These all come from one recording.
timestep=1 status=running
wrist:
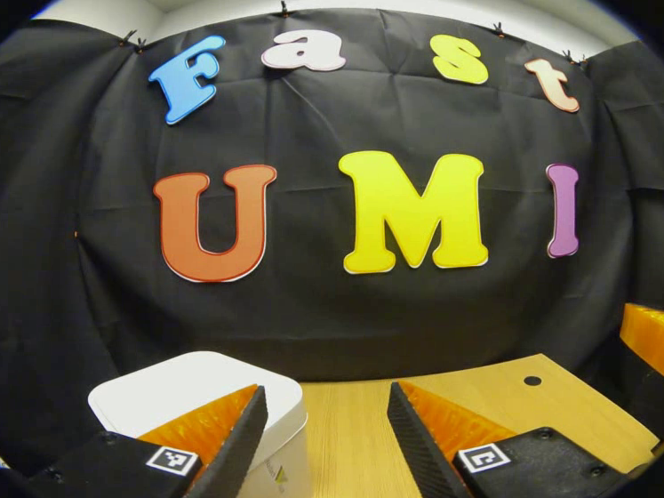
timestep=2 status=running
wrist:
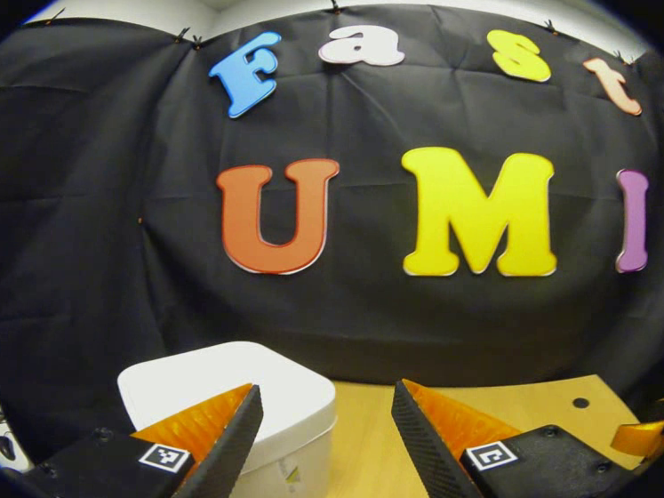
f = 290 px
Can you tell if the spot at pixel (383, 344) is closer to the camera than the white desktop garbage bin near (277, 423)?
nope

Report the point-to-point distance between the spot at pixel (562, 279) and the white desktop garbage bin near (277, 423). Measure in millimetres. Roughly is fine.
It comes to 627 mm.

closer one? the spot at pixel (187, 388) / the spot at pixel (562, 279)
The spot at pixel (187, 388).

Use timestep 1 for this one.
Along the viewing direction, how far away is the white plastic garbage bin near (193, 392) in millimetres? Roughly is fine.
That's 235 mm.

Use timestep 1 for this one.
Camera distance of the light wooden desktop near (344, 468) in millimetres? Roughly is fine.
Its depth is about 352 mm.

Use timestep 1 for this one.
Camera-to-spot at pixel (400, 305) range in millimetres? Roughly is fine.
Roughly 609 mm.

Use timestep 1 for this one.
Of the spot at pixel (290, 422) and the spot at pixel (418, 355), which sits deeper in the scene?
the spot at pixel (418, 355)

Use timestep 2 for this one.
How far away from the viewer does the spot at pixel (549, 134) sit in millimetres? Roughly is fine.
468 mm or so.

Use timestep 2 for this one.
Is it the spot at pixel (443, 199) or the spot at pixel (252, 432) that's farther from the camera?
The spot at pixel (443, 199) is further.

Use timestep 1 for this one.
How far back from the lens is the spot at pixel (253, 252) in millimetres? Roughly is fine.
The camera is 606 mm from the spot at pixel (253, 252).

